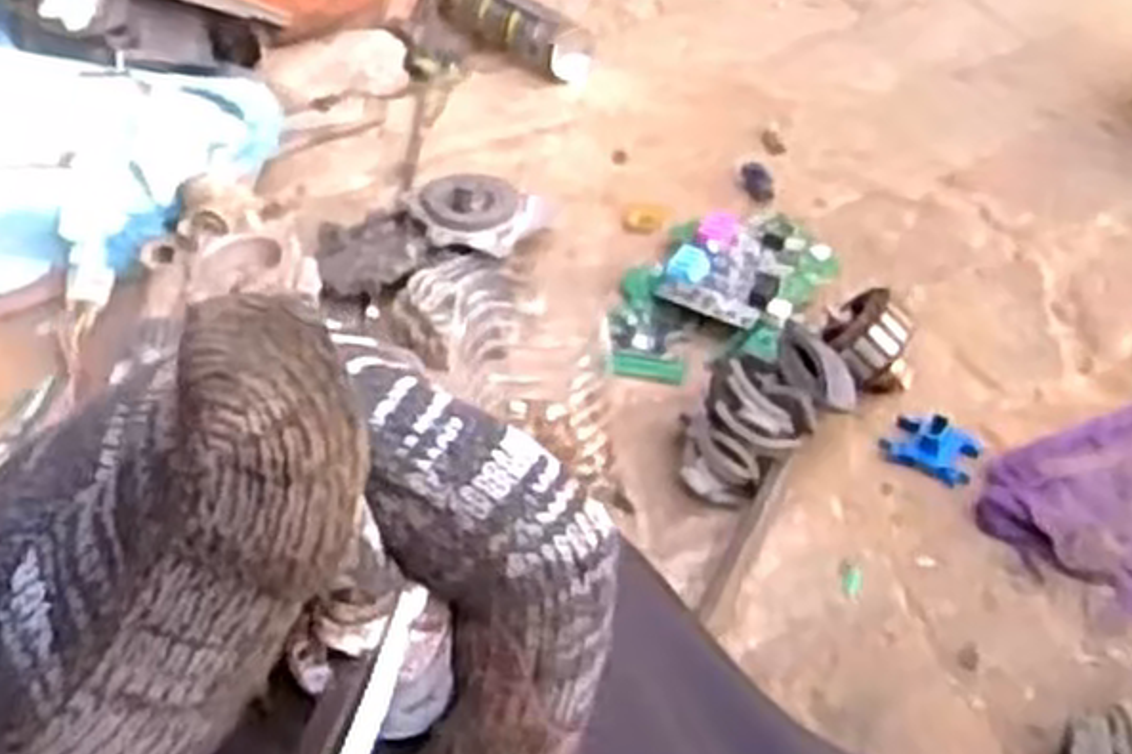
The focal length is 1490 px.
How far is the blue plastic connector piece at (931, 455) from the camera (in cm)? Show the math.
Opposite edges: (880, 441), (971, 478)
Physical size ≈ 6.4 cm
Apparent size = √((971 - 880)² + (478 - 441)²) = 98 px
Depth = focal length · physical size / apparent size = 1490 · 6.4 / 98 = 97.3 cm
